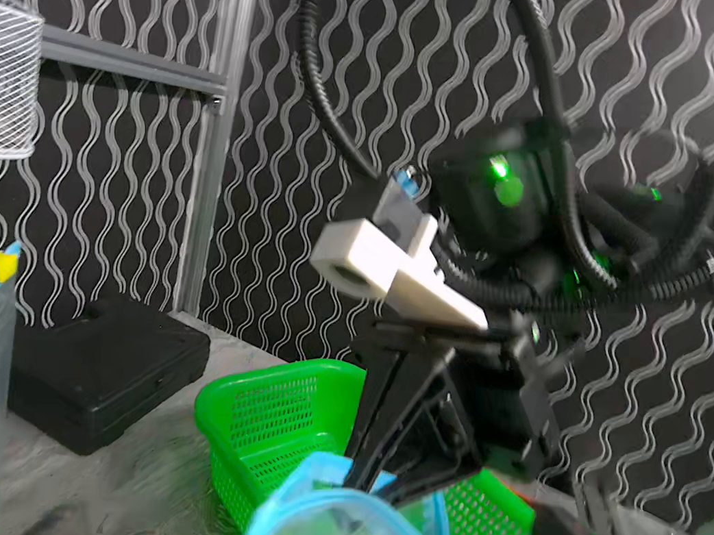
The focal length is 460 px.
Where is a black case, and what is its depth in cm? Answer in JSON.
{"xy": [96, 370], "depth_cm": 54.4}
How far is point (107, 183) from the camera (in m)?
0.66
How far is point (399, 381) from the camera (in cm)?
23.7
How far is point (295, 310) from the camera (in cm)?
84.8
